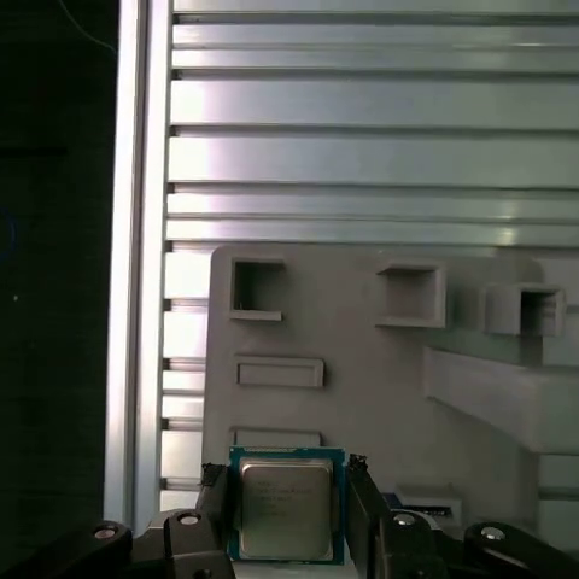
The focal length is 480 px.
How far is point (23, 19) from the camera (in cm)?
121.4
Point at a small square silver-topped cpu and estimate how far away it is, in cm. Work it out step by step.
Pixel: (287, 495)
Endpoints: (242, 508), (336, 510)
Span in the image = √((336 - 242)² + (510 - 508)²) = 94 px
Real span ≈ 2.9 cm
Depth = focal length × real span / span in the image = 480 × 2.9 / 94 = 14.8 cm
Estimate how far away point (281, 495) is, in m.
0.145
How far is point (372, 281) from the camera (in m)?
0.314
